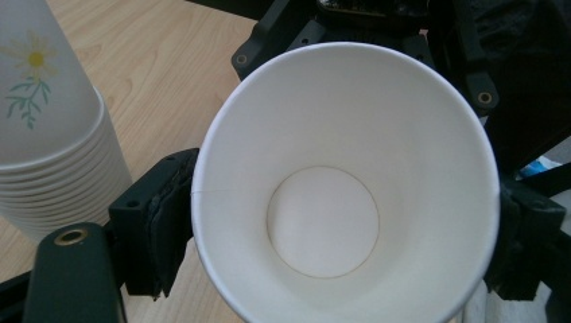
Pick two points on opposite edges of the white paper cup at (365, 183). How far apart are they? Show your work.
Real size ~ 6.8 cm
Edges: (193, 183), (497, 183)
Apparent size = 497 - 193 = 304 px
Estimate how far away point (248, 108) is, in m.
0.075
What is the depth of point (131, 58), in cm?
34.7
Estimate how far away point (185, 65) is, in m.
0.358
